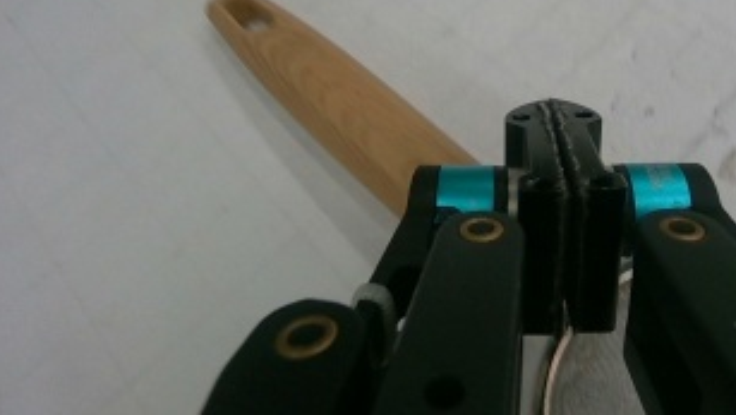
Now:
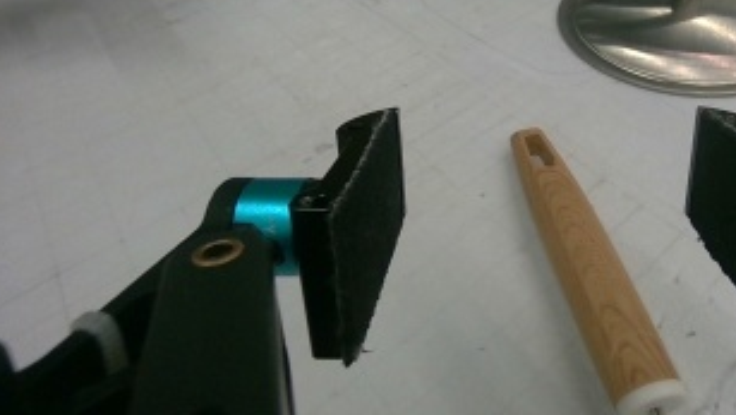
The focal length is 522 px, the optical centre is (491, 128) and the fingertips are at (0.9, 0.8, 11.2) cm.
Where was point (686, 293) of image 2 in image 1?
[644, 68]
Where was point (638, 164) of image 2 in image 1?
out of view
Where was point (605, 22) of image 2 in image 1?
out of view
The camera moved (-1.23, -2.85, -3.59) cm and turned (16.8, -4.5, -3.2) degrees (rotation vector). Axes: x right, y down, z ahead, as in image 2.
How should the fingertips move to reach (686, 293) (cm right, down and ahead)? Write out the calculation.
Match in image 1: (644, 68)
Lens distortion: small
Corrected for the turn = (644, 68) rotated by (-16.8, 4.5, 3.2) degrees = (691, 233)
Disparity in y = 233 - 293 = -60 px
Pixels from centre = 233 - 128 = 105 px
Depth = (focal length * move down - pixels from centre * move ahead) / disparity = (522 * (-2.85) - 105 * (-3.59)) / (-60) = (-1487.7 - (-376.95)) / (-60) = -1110.75 / (-60) = 18.5 cm
Right of the camera = (x - centre x) * depth / focal length = (686 - 491) * 18.5 / 522 = 6.9 cm
Down from the camera = (y - centre y) * depth / focal length = (293 - 128) * 18.5 / 522 = 5.8 cm
Offset = (right, down, depth) - fingertips = (6.9, 5.8, 18.5) - (0.9, 0.8, 11.2) = (6.0, 5.0, 7.3) cm
Is that point where the fingertips would close? no
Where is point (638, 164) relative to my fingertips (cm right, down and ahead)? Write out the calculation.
Match in image 1: out of view, so can't triangulate
Depth ~ 22.7 cm
Right of the camera = (x - centre x) * depth / focal length = (638 - 491) * 22.7 / 522 = 6.4 cm
Down from the camera = (y - centre y) * depth / focal length = (164 - 128) * 22.7 / 522 = 1.6 cm
Offset = (right, down, depth) - fingertips = (6.4, 1.6, 22.7) - (0.9, 0.8, 11.2) = (5.5, 0.8, 11.5) cm
Is that point where the fingertips would close? no
